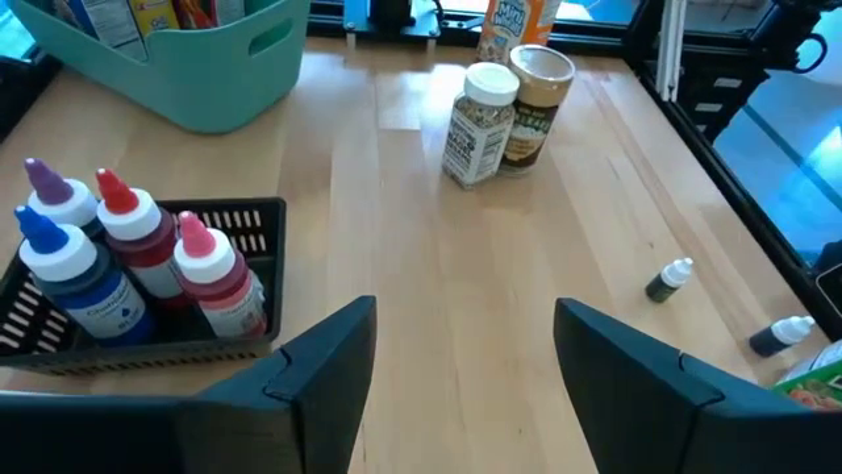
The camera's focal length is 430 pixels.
Q1. Alignment to the seasoning jar at (483, 111), two components please: lateral and vertical.
A1. right: 1.5 in; up: 1.4 in

Q2. What is the remaining forward travel for the fingers to reach the seasoning jar at (483, 111)?
A2. about 10.7 in

